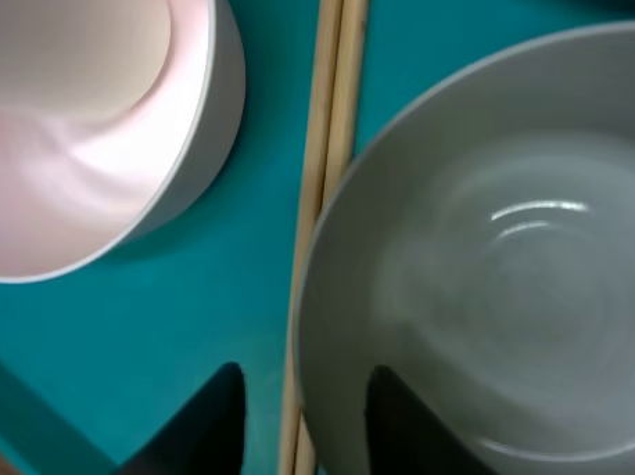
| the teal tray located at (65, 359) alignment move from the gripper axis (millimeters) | 90 to the left / 45 down |
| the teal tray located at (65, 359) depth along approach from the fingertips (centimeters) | 5.9 |
